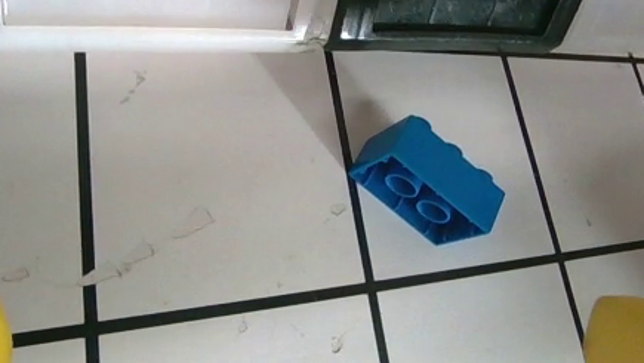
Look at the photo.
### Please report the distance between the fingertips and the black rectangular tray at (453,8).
It's 16.7 cm.

